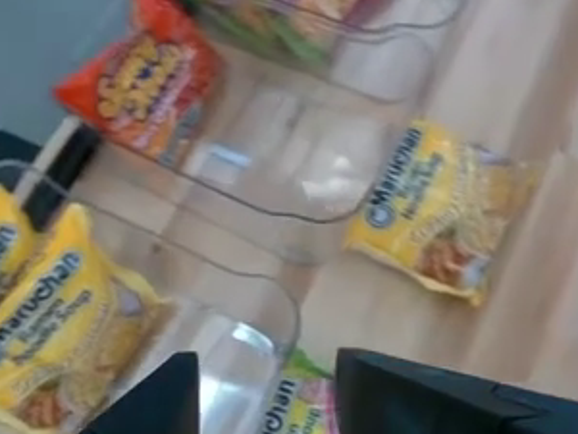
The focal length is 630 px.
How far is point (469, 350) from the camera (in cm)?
47.2
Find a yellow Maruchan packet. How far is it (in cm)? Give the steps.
Position in the image: (453, 189)
Edges: (377, 181), (502, 238)
Size in the image = sqrt((502 - 377)^2 + (238 - 181)^2) = 137 px
True size ≈ 10.1 cm
Distance from the camera = focal length * true size / size in the image = 630 * 10.1 / 137 = 46.4 cm
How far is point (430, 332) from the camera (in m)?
0.480
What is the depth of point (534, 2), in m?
0.586
